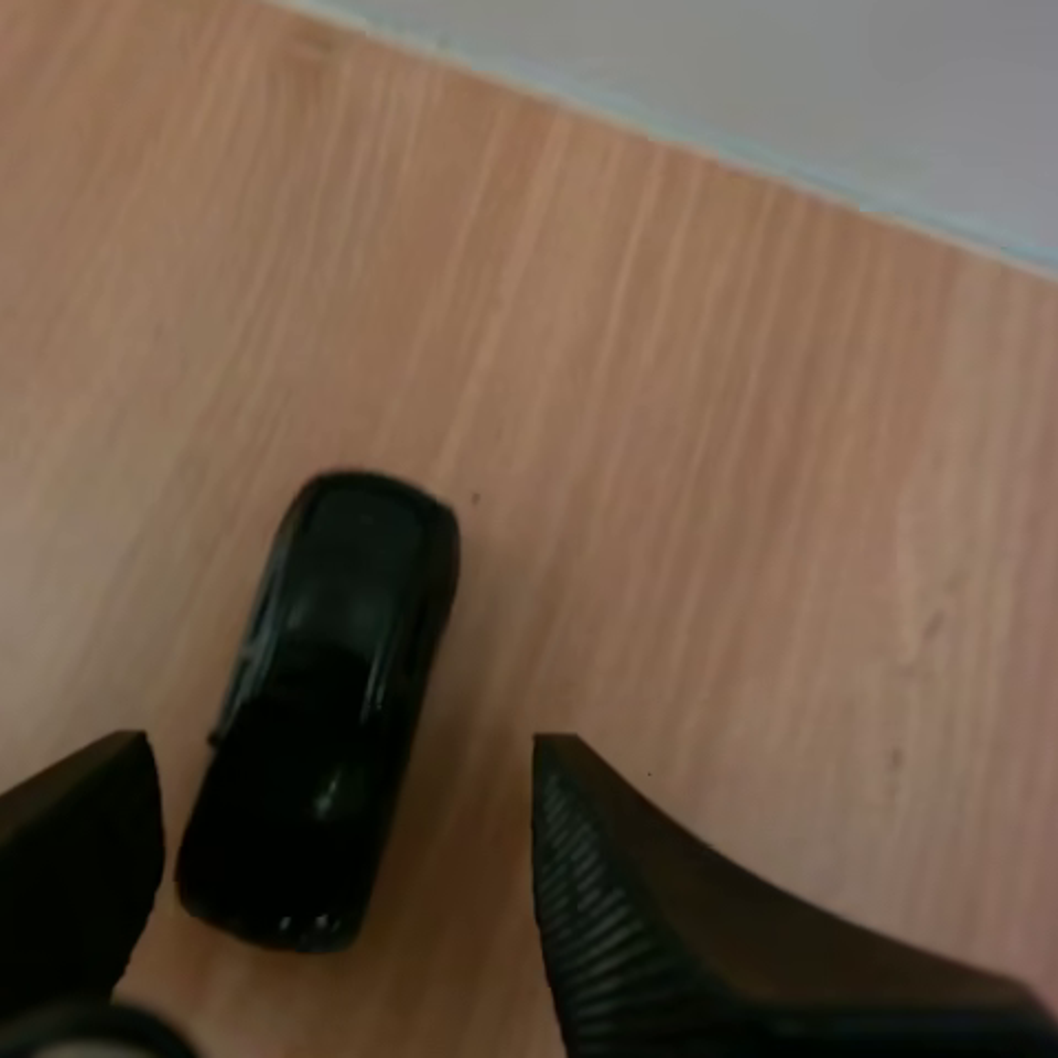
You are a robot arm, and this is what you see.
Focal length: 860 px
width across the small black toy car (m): 0.027
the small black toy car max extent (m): 0.068
